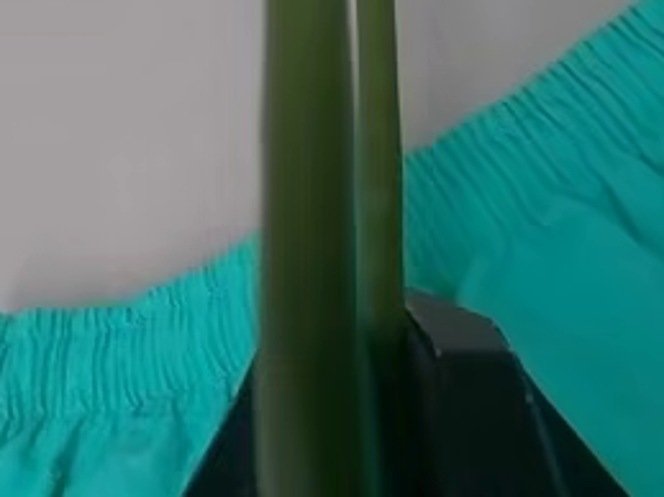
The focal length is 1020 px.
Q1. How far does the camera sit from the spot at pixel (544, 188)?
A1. From the viewpoint of this photo, the spot at pixel (544, 188) is 0.198 m away.

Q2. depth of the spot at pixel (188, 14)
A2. The camera is separated from the spot at pixel (188, 14) by 0.272 m.

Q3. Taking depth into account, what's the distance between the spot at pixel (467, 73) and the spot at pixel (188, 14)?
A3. The spot at pixel (188, 14) lies at a distance from the spot at pixel (467, 73) of about 0.084 m.

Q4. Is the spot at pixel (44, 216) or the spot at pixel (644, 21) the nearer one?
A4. Comparing the spot at pixel (44, 216) with the spot at pixel (644, 21), the nearer to the camera is the spot at pixel (644, 21).

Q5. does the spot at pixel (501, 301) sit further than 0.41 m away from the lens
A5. no

